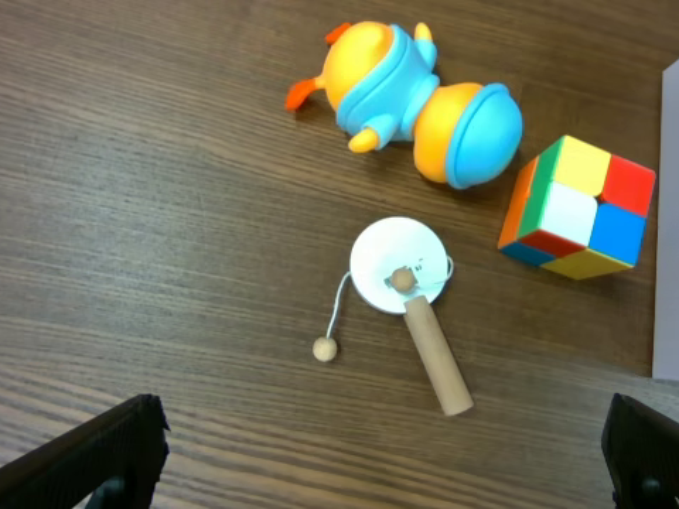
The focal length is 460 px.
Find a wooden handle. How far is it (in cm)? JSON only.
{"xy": [440, 366], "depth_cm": 22.1}
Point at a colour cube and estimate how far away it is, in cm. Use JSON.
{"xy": [576, 219], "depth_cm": 20.8}
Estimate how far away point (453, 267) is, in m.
0.247
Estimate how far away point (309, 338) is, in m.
0.231
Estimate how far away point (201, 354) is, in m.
0.223
